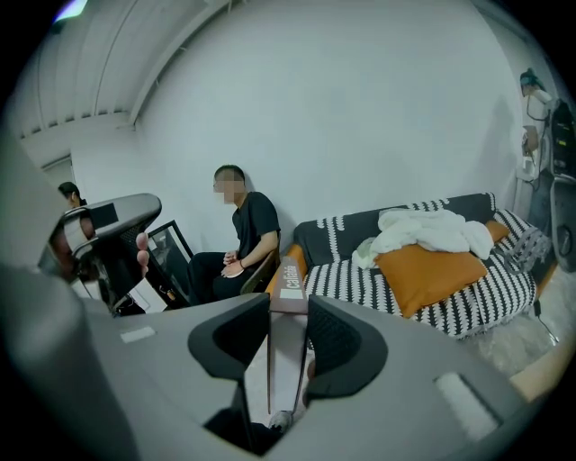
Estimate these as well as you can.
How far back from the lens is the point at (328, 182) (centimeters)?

79.9 cm

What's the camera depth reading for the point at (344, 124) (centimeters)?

62.5 cm

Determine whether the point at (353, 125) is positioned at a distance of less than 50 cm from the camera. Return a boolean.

False

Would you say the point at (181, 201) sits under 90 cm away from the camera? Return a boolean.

False

